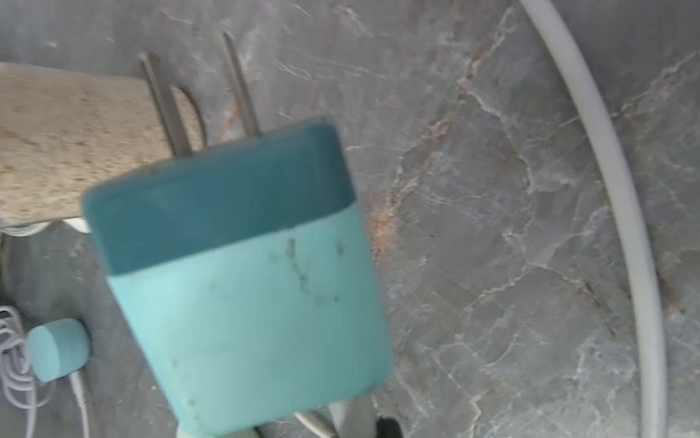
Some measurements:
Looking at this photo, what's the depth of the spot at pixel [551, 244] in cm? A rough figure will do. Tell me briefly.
Depth: 15 centimeters.
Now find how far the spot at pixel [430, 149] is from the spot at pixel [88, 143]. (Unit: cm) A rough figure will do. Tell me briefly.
15 centimeters or so.
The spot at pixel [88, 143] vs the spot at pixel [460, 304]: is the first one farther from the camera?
Yep
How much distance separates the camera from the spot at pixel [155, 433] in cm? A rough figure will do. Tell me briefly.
30 centimeters.
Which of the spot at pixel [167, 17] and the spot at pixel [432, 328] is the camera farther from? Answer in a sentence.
The spot at pixel [167, 17] is farther.
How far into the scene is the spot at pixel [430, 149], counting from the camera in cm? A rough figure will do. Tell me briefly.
18 centimeters or so.
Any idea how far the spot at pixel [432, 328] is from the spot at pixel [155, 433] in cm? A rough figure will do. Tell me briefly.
Roughly 22 centimeters.
